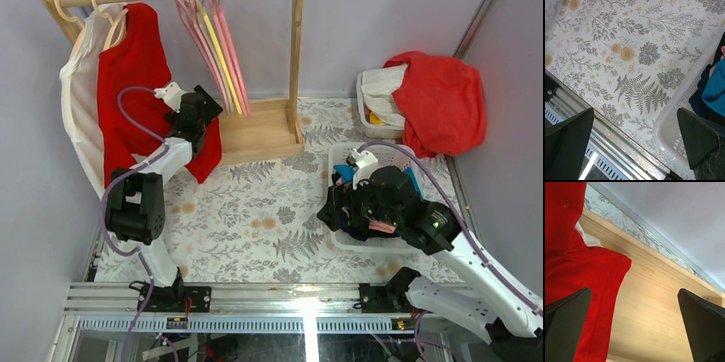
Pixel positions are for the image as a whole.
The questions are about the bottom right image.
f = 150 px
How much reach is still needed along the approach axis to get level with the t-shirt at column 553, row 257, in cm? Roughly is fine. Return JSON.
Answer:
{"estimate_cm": 8}
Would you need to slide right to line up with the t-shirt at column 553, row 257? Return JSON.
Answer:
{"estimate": false}
